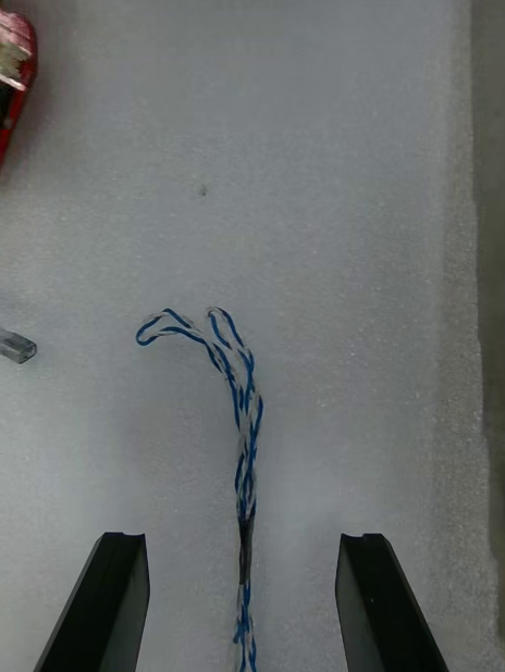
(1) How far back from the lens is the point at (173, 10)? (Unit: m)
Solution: 0.114 m
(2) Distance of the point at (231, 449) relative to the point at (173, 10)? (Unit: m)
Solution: 0.123 m
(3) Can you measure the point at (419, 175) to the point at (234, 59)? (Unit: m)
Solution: 0.059 m
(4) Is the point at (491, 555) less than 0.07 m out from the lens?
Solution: no
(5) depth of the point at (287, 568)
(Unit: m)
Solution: 0.131 m
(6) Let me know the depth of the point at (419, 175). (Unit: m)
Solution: 0.117 m
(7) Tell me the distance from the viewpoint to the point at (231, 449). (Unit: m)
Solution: 0.127 m
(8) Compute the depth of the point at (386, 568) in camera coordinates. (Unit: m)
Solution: 0.090 m
